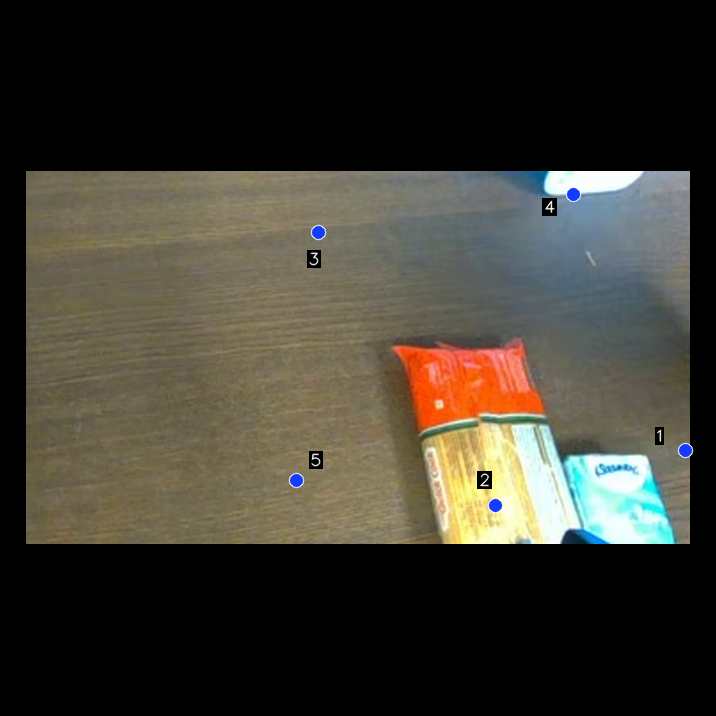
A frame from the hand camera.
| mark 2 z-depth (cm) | 35.2 |
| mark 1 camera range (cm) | 43.4 |
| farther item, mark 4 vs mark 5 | mark 4 |
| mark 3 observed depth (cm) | 45.8 |
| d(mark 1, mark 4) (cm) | 22.8 |
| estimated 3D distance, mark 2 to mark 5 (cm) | 12.1 |
